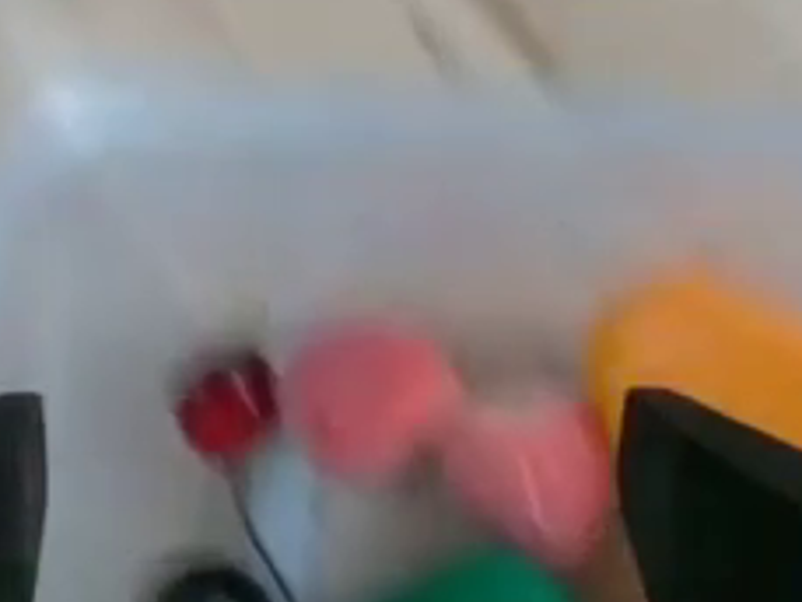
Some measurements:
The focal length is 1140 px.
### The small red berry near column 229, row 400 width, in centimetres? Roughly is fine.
2cm or so.

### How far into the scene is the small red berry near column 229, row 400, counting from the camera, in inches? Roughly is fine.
The small red berry near column 229, row 400 sits about 9in away.

